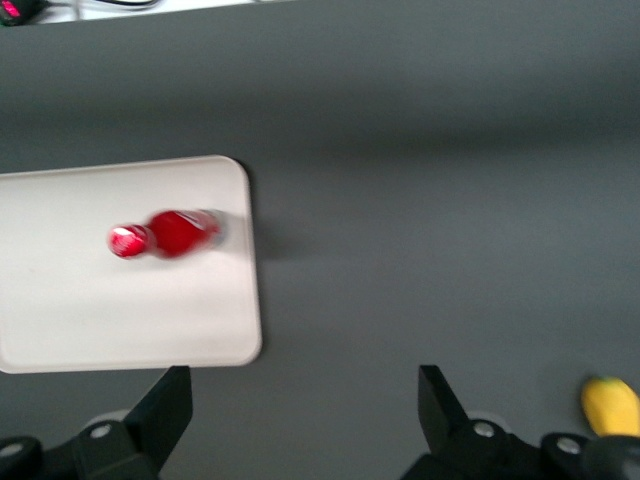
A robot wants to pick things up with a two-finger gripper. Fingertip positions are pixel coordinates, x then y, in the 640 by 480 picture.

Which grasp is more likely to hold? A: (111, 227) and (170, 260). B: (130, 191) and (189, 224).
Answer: A

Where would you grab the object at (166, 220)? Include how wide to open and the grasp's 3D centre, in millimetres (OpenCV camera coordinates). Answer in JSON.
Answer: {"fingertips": [[145, 212], [151, 265]], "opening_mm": 48, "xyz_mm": [-161, -1, 351]}

